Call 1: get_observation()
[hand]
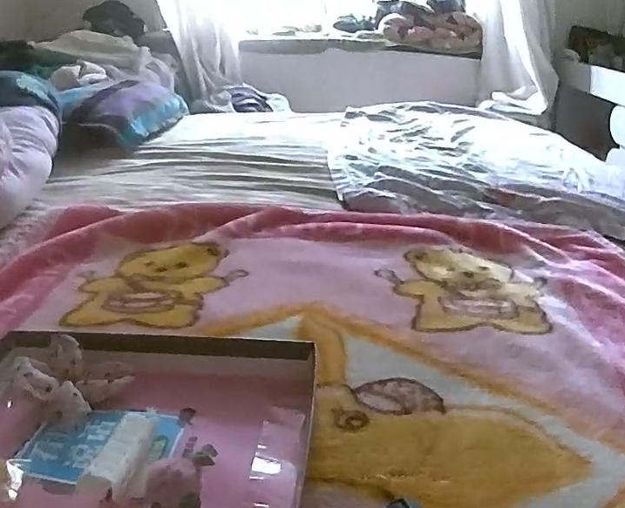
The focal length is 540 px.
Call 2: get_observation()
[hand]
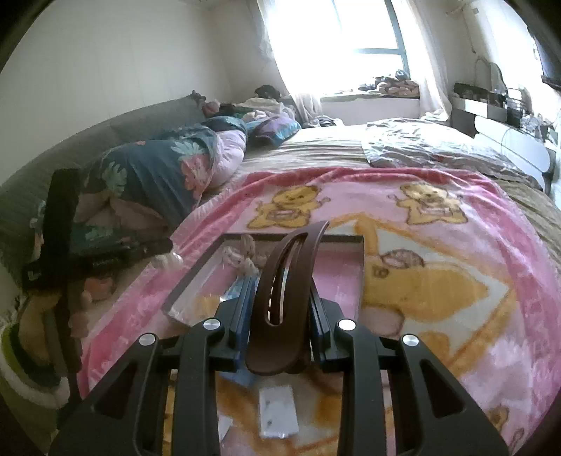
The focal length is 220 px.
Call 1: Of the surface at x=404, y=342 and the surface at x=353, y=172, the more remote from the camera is the surface at x=353, y=172.
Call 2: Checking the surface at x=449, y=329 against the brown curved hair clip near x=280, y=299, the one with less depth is the brown curved hair clip near x=280, y=299.
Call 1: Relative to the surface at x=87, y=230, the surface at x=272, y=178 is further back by 0.329 m.
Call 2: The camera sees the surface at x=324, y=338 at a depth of 0.074 m.
